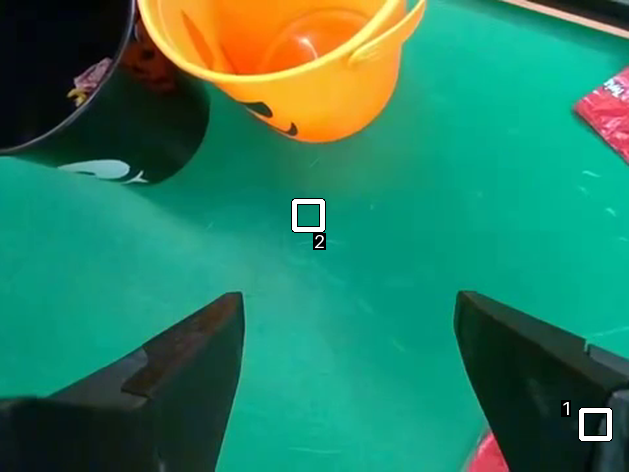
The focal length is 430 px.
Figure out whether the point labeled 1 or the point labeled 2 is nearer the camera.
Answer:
the point labeled 1
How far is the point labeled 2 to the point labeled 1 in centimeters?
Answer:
~24.6cm
